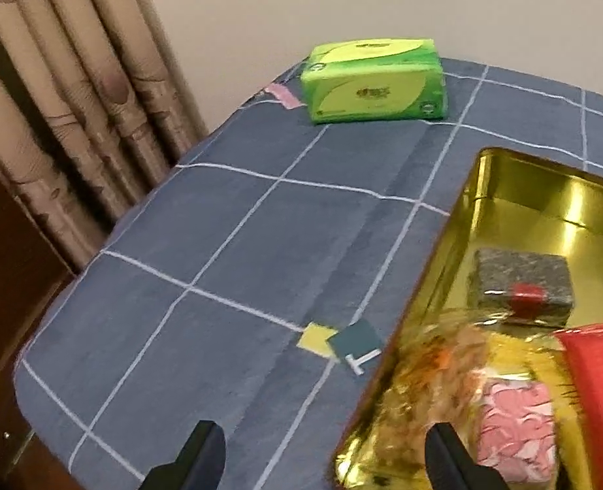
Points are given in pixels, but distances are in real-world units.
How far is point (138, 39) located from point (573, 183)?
30.02 inches

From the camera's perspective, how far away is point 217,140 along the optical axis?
423 millimetres

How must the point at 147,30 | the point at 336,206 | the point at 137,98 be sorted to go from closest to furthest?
the point at 336,206
the point at 147,30
the point at 137,98

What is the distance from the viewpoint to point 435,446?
0.091 metres

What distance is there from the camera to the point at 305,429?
0.191m

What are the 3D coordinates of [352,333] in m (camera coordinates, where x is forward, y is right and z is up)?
(0.225, 0.029, -0.051)

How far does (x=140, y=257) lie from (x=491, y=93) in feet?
1.291

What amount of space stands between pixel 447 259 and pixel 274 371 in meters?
0.118

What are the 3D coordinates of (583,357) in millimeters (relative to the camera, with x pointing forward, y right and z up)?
(144, 128, -46)

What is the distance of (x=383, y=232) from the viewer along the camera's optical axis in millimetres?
274

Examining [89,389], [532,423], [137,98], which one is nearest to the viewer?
[532,423]

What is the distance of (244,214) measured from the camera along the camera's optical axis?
0.325m

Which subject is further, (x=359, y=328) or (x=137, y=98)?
(x=137, y=98)

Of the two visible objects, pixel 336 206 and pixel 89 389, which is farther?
pixel 336 206

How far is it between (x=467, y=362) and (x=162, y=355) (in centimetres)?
18.8

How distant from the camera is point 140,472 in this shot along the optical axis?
0.193 metres

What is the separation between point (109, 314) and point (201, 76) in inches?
24.29

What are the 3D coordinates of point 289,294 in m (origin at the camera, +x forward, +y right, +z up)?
(0.257, -0.008, -0.032)

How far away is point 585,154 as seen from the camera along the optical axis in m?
0.299

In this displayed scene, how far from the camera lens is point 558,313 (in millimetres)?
188

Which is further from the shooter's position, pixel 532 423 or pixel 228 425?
pixel 228 425

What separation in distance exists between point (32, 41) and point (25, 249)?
463mm

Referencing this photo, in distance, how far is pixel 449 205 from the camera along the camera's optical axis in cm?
28.0
